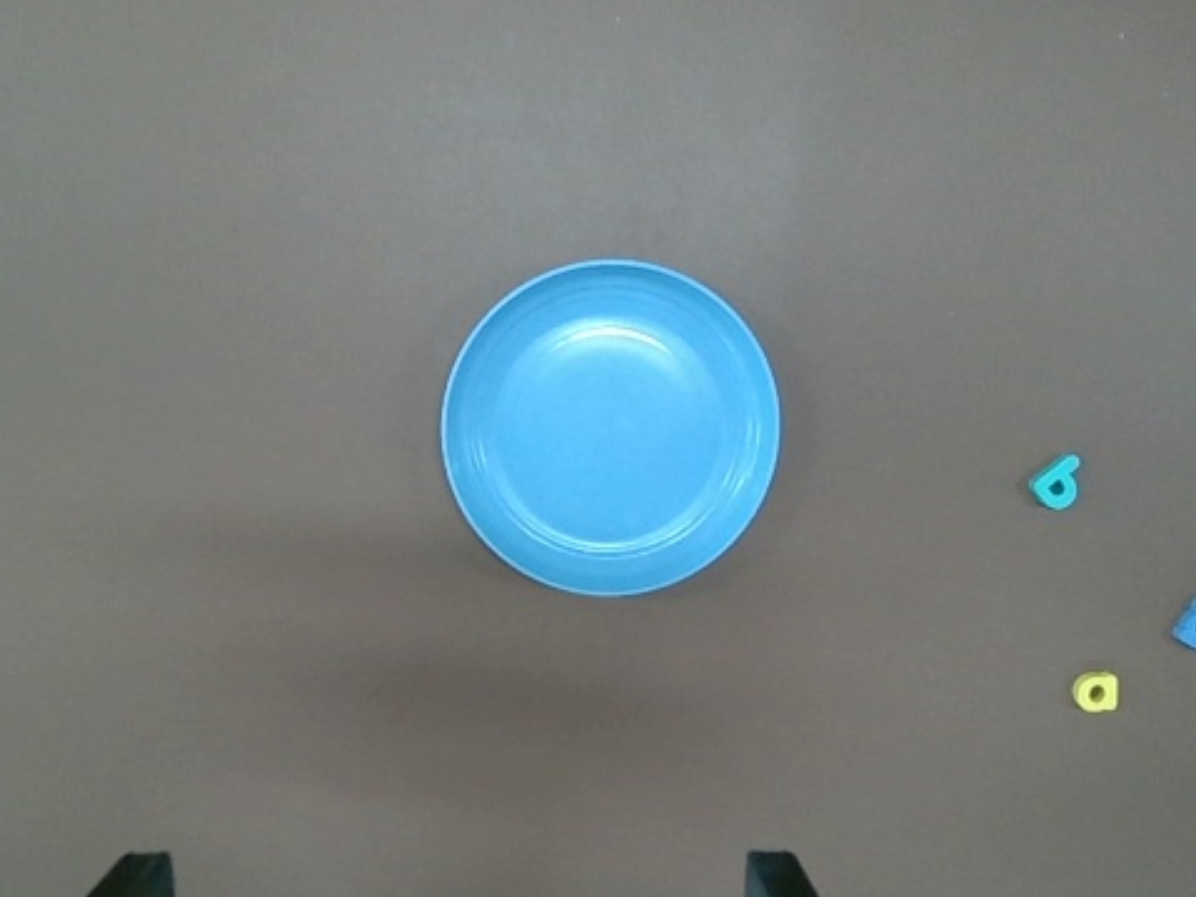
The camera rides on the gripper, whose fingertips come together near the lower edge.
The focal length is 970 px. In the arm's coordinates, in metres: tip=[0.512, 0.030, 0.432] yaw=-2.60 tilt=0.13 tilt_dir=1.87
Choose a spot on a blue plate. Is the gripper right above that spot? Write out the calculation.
Blue plate: at (612, 416)
Going straight down, the gripper lands at: (530, 457)
Offset right in the picture ≈ 0.049 m
Offset up in the picture ≈ 0.024 m
Picture right, in the arm's axes = (cos(yaw), sin(yaw)) = (cos(-2.60), sin(-2.60)) = (-0.857, -0.516)
Picture up, in the arm's axes = (-sin(yaw), cos(yaw)) = (0.516, -0.857)
Move = offset right × picture right + offset up × picture up = 0.049 × (-0.857, -0.516) + 0.024 × (0.516, -0.857) = (-0.030, -0.046) m
New position = tip + move = (0.512, 0.030) + (-0.030, -0.046) = (0.482, -0.016) m
Distance to move = √((-0.030)² + (-0.046)²) = 0.055 m
Lined up (within 0.02 m)? 0.055 ≥ 0.02, so no
